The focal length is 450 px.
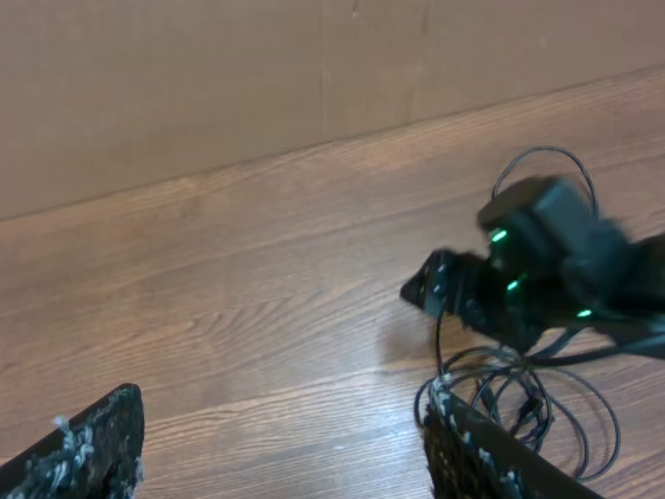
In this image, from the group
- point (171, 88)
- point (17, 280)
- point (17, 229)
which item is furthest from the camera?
point (17, 229)

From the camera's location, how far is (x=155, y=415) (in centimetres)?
55.6

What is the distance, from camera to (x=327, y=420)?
55.3 cm

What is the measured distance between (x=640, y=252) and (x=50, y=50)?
61.4 cm

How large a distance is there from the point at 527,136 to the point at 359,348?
449 mm

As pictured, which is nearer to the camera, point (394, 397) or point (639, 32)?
point (394, 397)

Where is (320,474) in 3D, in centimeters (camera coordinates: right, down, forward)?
(-1.4, 26.3, 52.5)

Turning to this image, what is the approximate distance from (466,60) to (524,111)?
159mm

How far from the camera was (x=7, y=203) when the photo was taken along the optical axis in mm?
679

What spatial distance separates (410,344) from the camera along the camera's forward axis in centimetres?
59.8

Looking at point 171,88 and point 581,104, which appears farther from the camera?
point 581,104

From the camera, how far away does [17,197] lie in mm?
673

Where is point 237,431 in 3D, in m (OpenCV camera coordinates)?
(-0.118, 0.225, 0.547)

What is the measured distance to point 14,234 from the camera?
68.8cm

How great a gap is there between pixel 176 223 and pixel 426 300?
432 mm

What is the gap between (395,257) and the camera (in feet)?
2.161

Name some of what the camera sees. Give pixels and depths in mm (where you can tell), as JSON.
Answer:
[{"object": "cables", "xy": [545, 395]}, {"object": "plain wall", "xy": [191, 69], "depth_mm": 574}]

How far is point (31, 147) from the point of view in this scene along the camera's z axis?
1.980 feet
